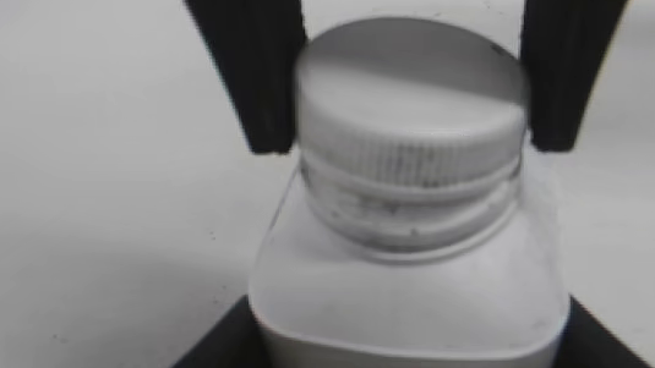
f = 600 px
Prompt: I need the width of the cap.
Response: 3.2 cm

